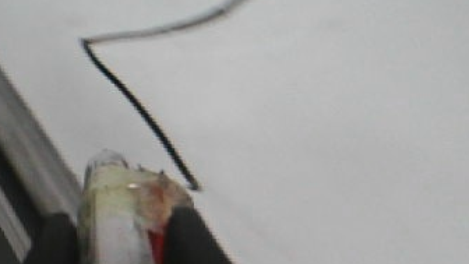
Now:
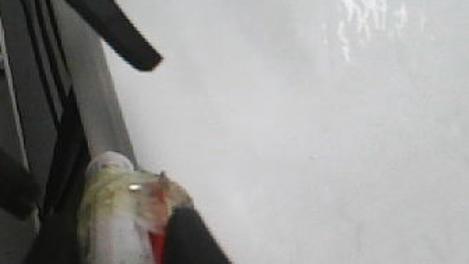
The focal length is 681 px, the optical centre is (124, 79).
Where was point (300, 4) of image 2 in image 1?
out of view
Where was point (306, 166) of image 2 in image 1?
out of view
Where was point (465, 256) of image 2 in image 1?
out of view
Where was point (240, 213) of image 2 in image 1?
out of view
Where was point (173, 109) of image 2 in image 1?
out of view
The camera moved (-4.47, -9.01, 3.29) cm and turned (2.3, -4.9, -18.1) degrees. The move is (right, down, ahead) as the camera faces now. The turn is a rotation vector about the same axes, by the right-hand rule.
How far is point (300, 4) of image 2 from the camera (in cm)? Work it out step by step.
Same point in image 1: out of view, so can't triangulate
Depth by eye ≈ 26.5 cm
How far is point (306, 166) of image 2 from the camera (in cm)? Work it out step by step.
Same point in image 1: out of view, so can't triangulate
Depth by eye ≈ 24.7 cm
